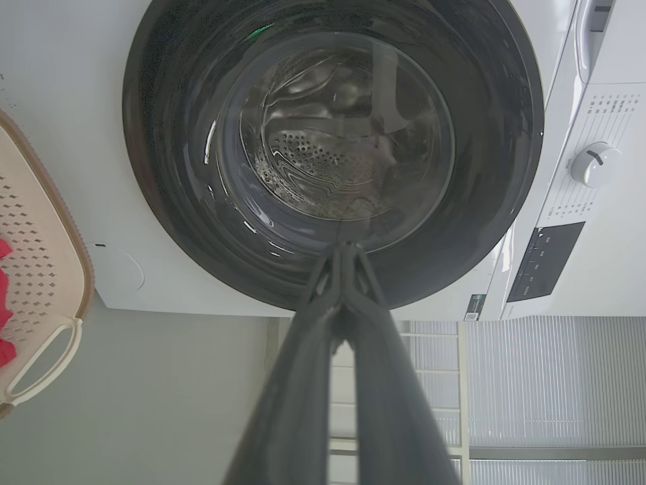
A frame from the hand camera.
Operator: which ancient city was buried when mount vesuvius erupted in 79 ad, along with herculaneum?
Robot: pompeii
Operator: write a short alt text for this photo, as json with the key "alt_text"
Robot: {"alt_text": "a robot gripper in front of a white washing machine with a round dark-rimmed door, with part of a laundry basket at the left"}
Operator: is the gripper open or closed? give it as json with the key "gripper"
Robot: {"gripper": "closed"}
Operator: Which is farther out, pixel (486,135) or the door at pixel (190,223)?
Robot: the door at pixel (190,223)
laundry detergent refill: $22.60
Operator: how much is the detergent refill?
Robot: $22.60
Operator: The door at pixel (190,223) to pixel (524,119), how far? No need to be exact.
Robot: 44 cm
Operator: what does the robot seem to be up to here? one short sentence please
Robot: it seems to be doing laundry, maybe about to open the washer or load it.
